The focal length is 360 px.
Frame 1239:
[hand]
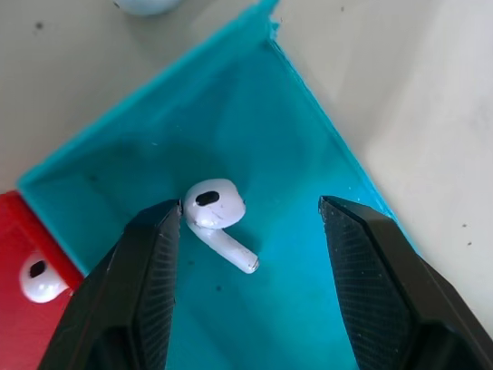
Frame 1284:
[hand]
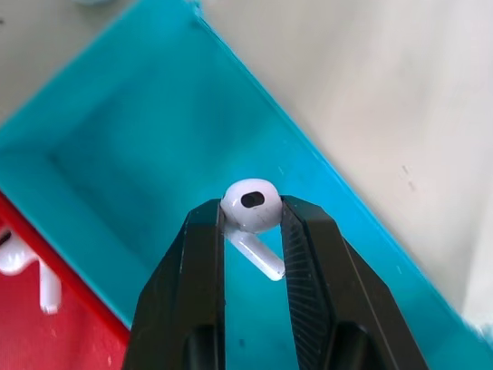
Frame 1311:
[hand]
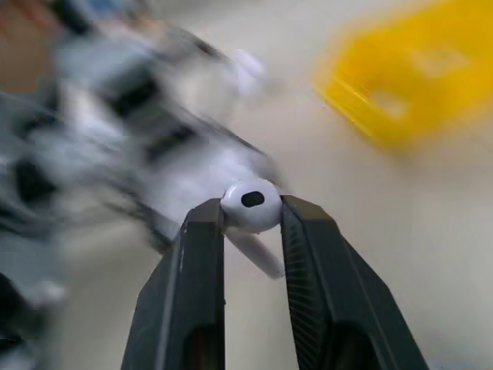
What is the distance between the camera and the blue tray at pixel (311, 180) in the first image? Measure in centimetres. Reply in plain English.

Estimated at 12.9 cm.

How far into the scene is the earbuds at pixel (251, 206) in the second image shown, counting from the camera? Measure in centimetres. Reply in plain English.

Maybe 9.8 cm.

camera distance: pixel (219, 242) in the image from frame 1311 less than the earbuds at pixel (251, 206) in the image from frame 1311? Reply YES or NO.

YES

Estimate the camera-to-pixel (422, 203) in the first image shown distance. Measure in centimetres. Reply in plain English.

Approximately 14.0 cm.

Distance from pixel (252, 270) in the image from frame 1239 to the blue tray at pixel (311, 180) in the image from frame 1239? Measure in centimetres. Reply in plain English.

roughly 3.8 cm

